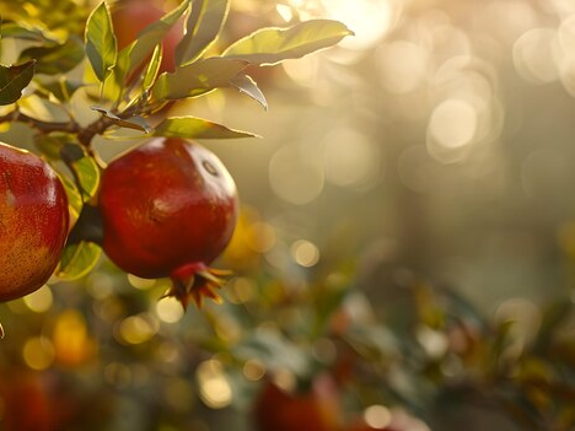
**In three-dimensional space, how far apart are the pomegranate calyx at (197, 284) and the green leaf at (286, 42) (cm)? Answer in a sentence.**
I'd say 15.1 cm.

**How far is it from the spot at pixel (43, 190) over to the spot at pixel (284, 37) (cm)? Tell me briefly.**
About 14.5 cm apart.

**what is distance of the pomegranate calyx at (197, 284) to the camera
Report lengths in cm. Tell me briefly.**
Maybe 81.6 cm.

**How far does the camera sit from the green leaf at (286, 42) (cm)? Tell me briefly.**
Close to 74.6 cm.

